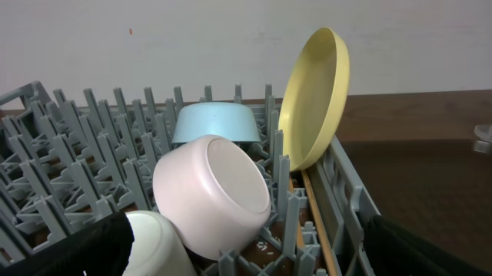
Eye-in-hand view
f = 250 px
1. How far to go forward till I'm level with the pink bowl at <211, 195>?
7.9 cm
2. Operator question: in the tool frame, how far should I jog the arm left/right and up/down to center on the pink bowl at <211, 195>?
2.6 cm to the left / 4.9 cm down
